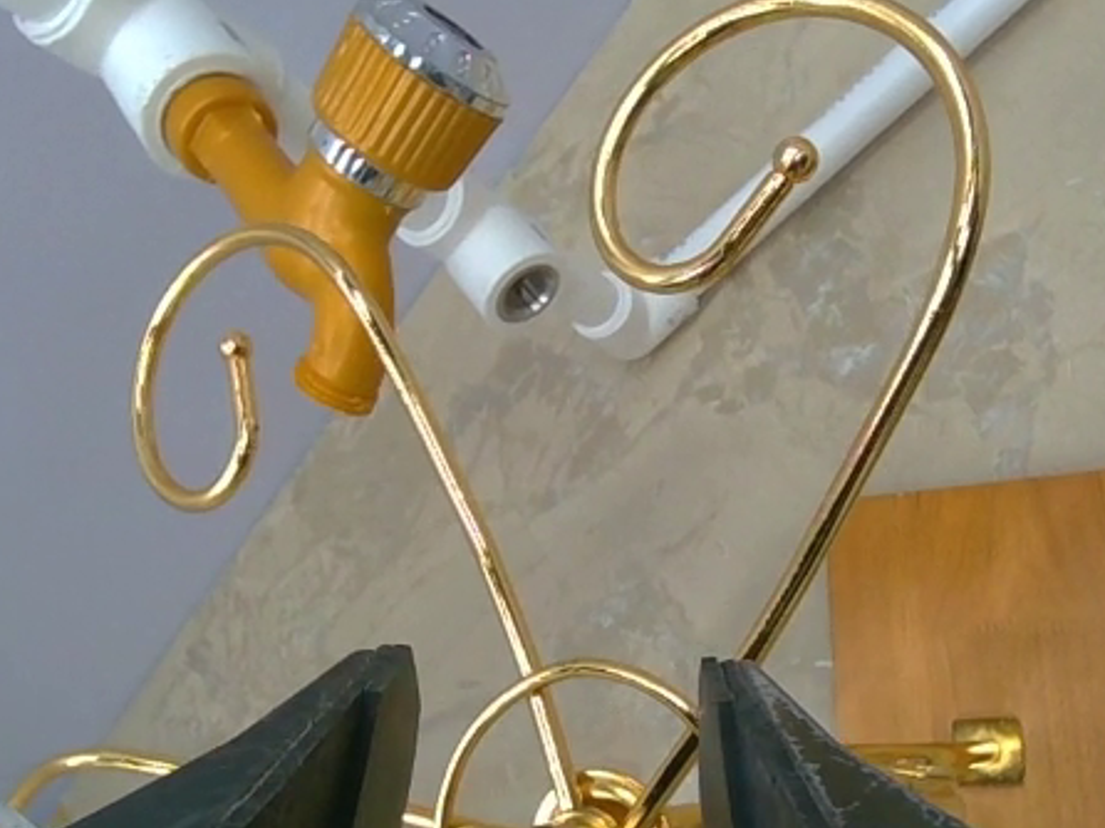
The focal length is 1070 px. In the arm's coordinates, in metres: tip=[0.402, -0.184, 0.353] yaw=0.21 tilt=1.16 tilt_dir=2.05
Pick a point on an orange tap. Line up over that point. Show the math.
Orange tap: pixel (405, 88)
Spot straight below the gripper: (999, 725)
Error right in the picture ≈ -0.053 m
Error up in the picture ≈ 0.122 m
Picture right, in the arm's axes = (cos(yaw), sin(yaw)) = (cos(0.21), sin(0.21)) = (0.978, 0.208)
Picture up, in the arm's axes = (-sin(yaw), cos(yaw)) = (-0.208, 0.978)
Move = error right · picture right + error up · picture up = -0.053 · (0.978, 0.208) + 0.122 · (-0.208, 0.978) = (-0.077, 0.108) m
Target = tip + move = (0.402, -0.184) + (-0.077, 0.108) = (0.325, -0.076) m
Distance to move = √((-0.077)² + 0.108²) = 0.133 m
Already lined up (within 0.02 m)? 0.133 ≥ 0.02, so no
